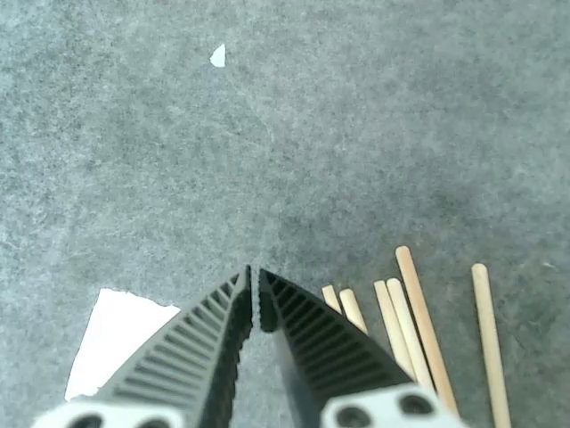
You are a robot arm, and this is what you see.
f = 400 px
What is the distance between the point at (x=400, y=303) and the point at (x=454, y=323), measured point to point in inches? Tell me briefly.

roughly 1.0 in

Please verify whether the lens is less than 10 in from the white paper scrap located at (x=117, y=334). True or false?

true

What's the depth to the point at (x=118, y=282) in inches? Tell me briefly.

Roughly 6.8 in from the viewpoint.

Depth of the point at (x=400, y=303) from the viewer in inches? Tell me briefly.

About 6.5 in.

What's the camera depth reading for the point at (x=564, y=153) in inches? Tell me briefly.

It's about 6.6 in away.

Where along the depth axis is the point at (x=454, y=323), counting from the camera in inches? Tell me briefly.

Roughly 6.6 in.

Under 10 in from the camera, the point at (x=24, y=183)? True or false?

true

